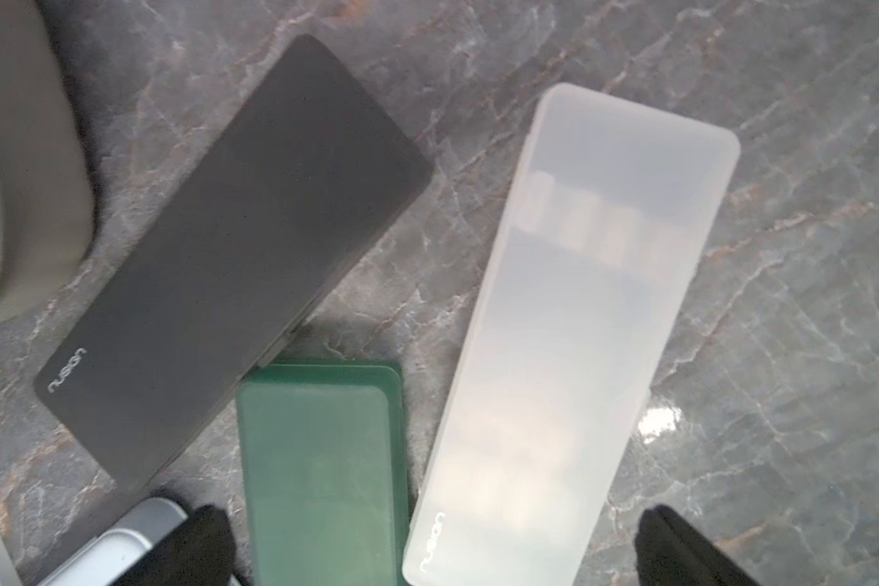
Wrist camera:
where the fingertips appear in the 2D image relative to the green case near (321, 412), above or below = Below.
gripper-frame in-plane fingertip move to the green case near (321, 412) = 4.6 centimetres left, 3.5 centimetres down.
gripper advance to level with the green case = 7.6 centimetres.
